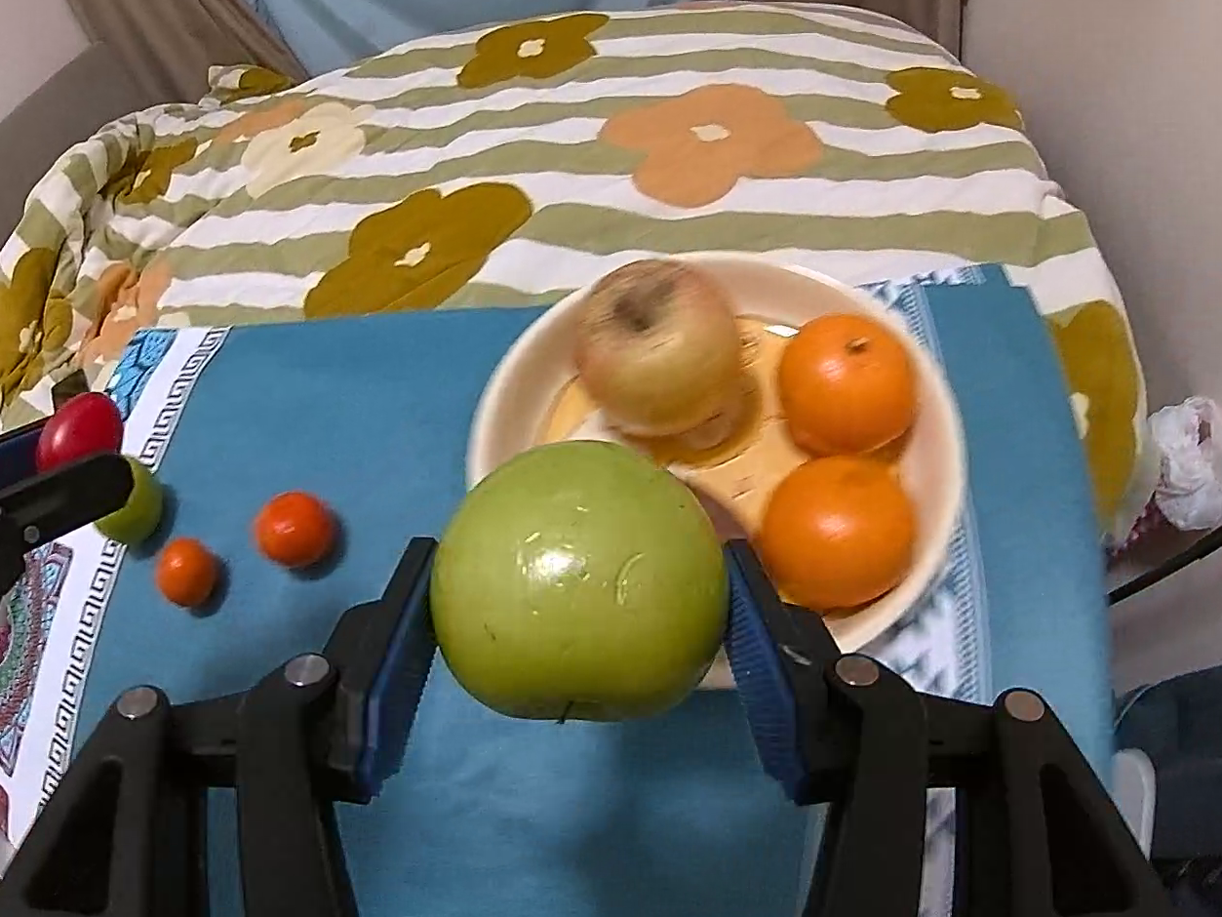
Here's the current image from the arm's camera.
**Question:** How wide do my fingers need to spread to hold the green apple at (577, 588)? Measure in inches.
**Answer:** My estimate is 2.0 in.

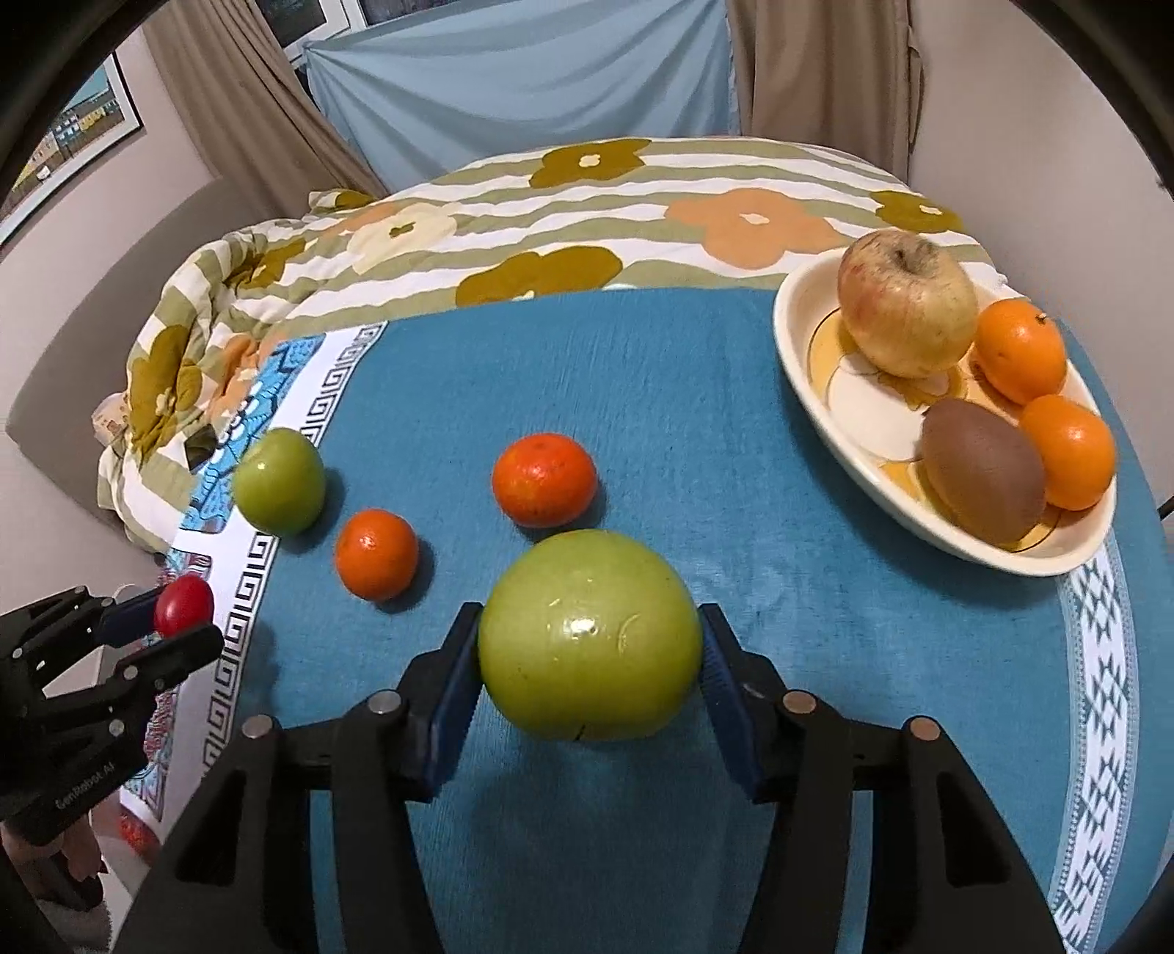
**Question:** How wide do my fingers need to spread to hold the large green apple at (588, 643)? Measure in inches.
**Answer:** My estimate is 2.0 in.

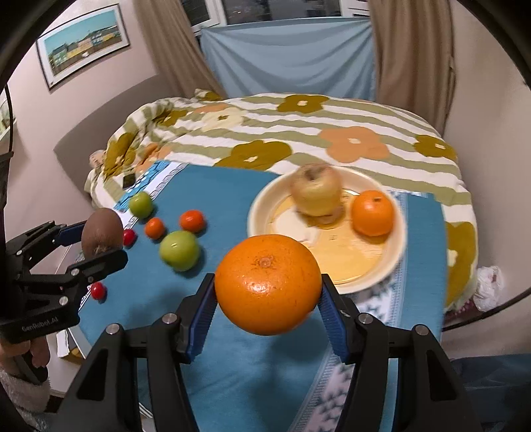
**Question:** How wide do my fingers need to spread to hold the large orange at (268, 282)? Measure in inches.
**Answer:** My estimate is 2.1 in.

